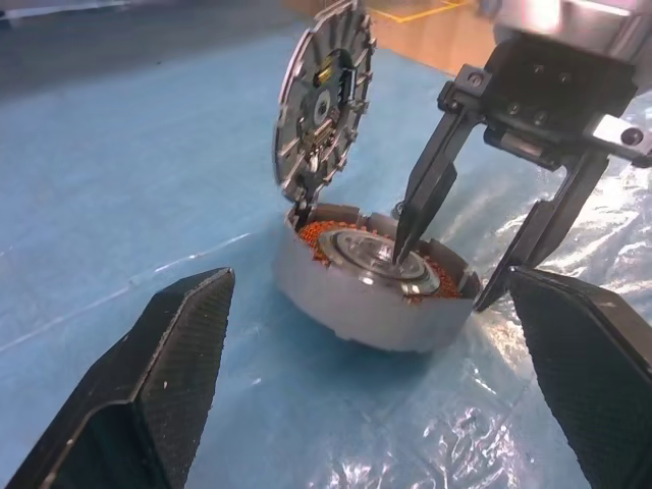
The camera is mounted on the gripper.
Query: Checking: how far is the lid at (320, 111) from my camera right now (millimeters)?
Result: The depth is 173 millimeters.
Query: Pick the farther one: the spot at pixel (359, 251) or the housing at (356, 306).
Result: The spot at pixel (359, 251) is the more distant one.
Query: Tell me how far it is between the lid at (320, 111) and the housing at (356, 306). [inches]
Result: Close to 3.3 inches.
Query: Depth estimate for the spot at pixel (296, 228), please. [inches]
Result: 7.6 inches, roughly.
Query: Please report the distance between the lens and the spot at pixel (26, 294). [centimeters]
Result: About 19.7 centimeters.
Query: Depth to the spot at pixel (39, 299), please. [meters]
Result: Somewhere near 0.195 meters.
